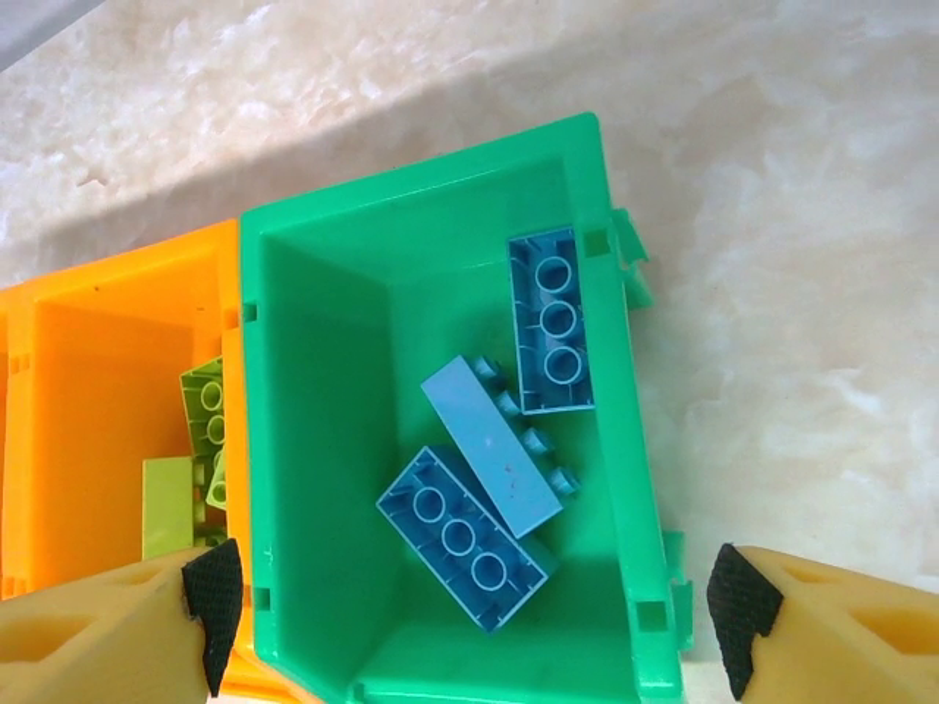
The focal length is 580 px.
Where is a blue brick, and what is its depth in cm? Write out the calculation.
Position in the image: (435, 502)
Endpoints: (405, 469), (524, 601)
Span in the image = √((524 - 405)² + (601 - 469)²) = 178 px
True span ≈ 6.4 cm
Distance = focal length × true span / span in the image = 580 × 6.4 / 178 = 20.9 cm
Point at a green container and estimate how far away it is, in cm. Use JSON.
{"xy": [376, 277], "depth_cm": 24.3}
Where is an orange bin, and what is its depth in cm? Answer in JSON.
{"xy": [99, 338], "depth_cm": 25.8}
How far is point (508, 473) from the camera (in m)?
0.194
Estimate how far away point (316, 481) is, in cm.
19.5
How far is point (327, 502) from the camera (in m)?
0.199
